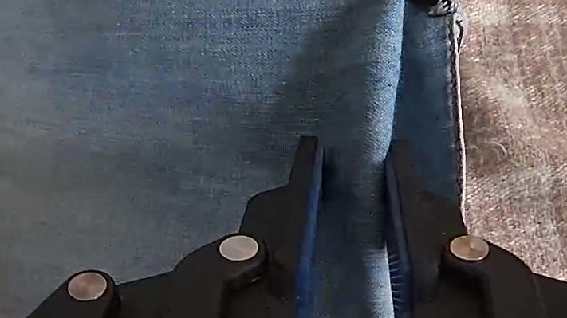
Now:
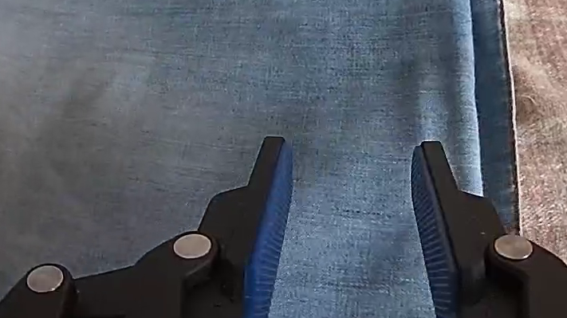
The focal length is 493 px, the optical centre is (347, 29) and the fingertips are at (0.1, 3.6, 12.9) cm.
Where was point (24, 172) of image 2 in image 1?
out of view
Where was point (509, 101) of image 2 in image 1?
[457, 156]
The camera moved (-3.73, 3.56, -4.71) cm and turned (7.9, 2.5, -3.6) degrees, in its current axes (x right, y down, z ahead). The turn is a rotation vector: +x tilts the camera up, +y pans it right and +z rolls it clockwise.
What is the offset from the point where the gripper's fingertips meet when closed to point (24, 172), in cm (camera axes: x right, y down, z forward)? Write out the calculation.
Same point in image 1: out of view, so can't triangulate
Depth by eye ≈ 14.9 cm
Right of the camera ≈ -12.0 cm
Down from the camera ≈ 5.4 cm
From the fingertips = (right, down, depth) − fingertips = (-12.0, 5.4, 14.9) − (0.1, 3.6, 12.9) = (-12.1, 1.8, 2.0) cm
Between the fingers? no
